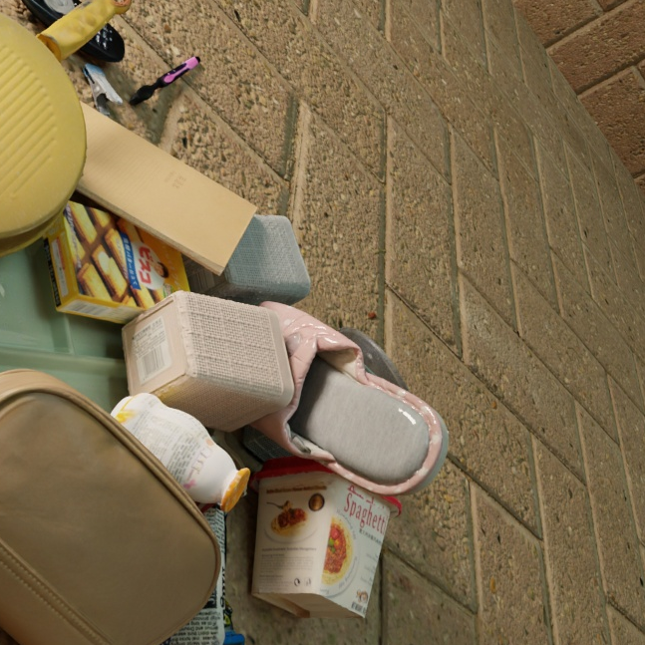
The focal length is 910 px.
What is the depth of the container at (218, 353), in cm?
75.1
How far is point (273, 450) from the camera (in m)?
0.83
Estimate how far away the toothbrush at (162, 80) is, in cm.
100.6
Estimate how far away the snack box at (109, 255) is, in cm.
76.1
